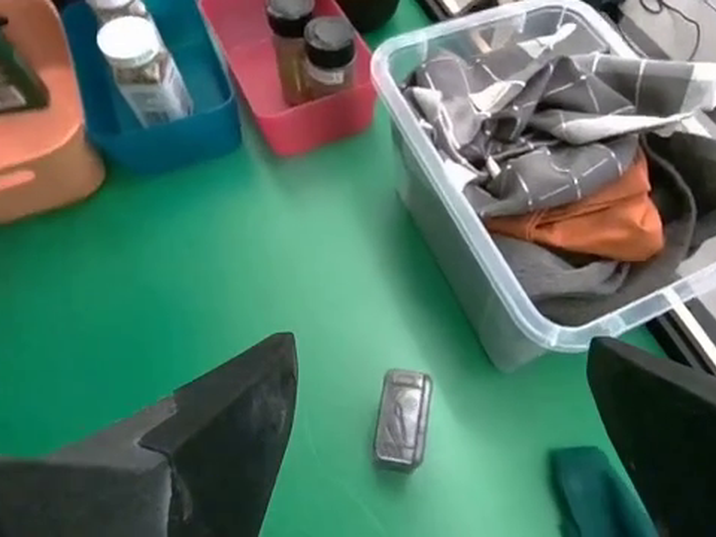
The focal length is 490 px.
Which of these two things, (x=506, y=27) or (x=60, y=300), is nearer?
(x=506, y=27)

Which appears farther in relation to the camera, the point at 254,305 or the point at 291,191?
the point at 291,191

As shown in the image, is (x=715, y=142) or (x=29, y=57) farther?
(x=29, y=57)

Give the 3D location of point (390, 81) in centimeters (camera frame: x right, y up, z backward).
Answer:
(2.3, 12.9, -33.3)

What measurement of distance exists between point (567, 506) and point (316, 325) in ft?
0.791

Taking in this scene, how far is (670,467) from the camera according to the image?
0.245ft

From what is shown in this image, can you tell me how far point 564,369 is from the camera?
1.288ft

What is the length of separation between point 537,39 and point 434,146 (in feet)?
0.419

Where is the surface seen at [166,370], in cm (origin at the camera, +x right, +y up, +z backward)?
(-15.4, -8.3, -40.5)

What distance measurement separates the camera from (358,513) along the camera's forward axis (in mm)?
352

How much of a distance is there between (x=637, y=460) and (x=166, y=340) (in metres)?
0.394

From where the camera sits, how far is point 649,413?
0.080m

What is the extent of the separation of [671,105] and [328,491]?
360mm

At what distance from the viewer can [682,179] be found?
1.010 feet

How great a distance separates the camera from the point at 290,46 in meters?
0.454

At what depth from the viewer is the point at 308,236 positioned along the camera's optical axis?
45.8cm

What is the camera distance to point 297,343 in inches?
16.21
